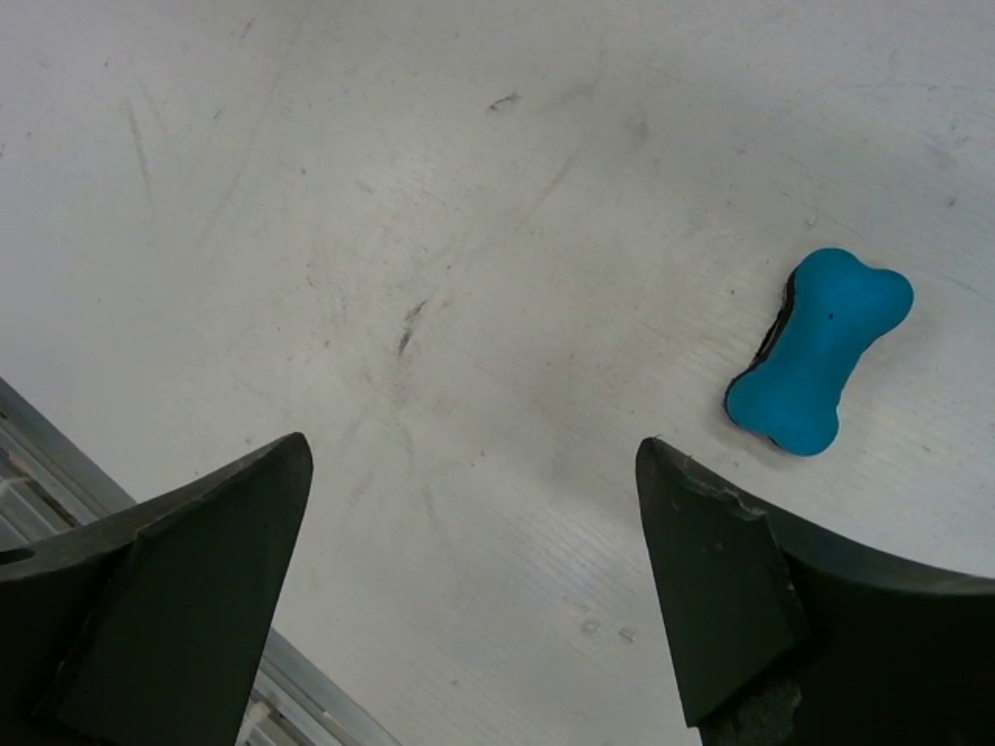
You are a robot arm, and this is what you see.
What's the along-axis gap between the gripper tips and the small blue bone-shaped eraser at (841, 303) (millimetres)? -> about 75 mm
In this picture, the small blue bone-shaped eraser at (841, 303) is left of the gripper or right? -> right
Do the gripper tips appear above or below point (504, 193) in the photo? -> below
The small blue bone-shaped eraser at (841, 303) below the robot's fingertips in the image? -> no
